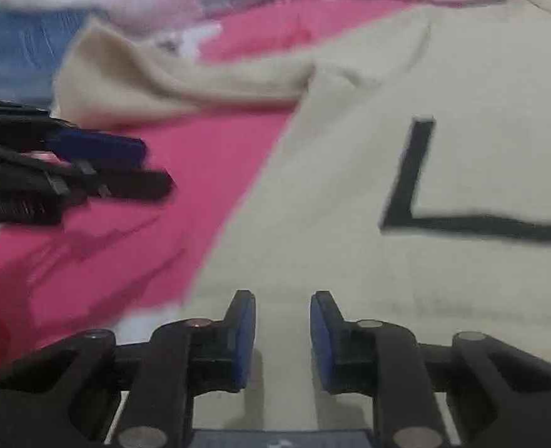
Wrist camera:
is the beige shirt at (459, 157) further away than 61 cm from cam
no
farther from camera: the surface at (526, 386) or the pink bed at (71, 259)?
Probably the pink bed at (71, 259).
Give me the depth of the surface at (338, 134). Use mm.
313 mm.
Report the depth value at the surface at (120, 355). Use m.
I'd estimate 0.089 m.
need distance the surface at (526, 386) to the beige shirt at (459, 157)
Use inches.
approx 8.6 in
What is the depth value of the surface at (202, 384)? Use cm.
Close to 9.2 cm.
